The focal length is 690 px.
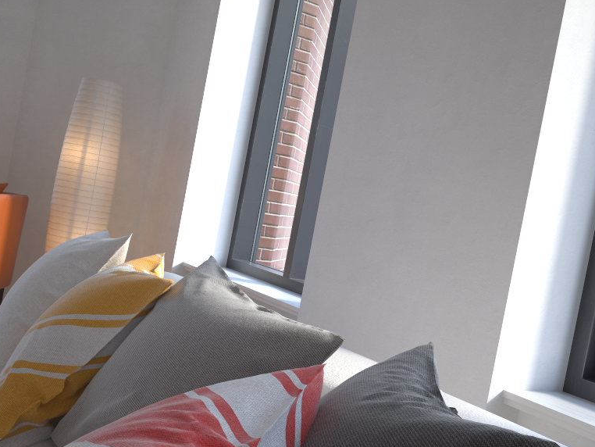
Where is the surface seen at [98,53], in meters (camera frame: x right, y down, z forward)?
(-1.31, -1.12, 4.52)

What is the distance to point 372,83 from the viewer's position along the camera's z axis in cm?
265

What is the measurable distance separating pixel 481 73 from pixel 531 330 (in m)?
0.81

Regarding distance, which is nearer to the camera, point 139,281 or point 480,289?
point 139,281

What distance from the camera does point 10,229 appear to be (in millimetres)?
3858

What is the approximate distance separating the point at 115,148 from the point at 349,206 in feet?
6.39

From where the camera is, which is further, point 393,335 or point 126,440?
point 393,335

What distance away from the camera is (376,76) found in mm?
2632

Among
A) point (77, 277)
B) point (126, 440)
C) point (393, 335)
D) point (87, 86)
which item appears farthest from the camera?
point (87, 86)

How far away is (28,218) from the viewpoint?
15.1 ft

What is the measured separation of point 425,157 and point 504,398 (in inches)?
32.1

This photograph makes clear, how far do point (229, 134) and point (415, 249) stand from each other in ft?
6.42

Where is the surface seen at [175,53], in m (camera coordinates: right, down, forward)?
(-0.77, -1.06, 4.33)

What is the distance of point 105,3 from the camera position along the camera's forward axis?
452 centimetres

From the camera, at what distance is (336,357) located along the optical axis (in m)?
1.37

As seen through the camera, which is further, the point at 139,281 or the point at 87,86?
the point at 87,86

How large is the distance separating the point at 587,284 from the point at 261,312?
1341 mm

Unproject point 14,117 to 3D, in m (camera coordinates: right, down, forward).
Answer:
(-1.91, -0.71, 4.61)

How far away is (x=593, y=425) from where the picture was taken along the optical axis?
179cm

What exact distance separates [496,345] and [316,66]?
7.38ft

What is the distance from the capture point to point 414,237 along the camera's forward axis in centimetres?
234

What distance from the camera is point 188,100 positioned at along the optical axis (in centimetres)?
405

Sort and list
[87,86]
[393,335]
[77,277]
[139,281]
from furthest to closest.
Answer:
[87,86]
[393,335]
[77,277]
[139,281]
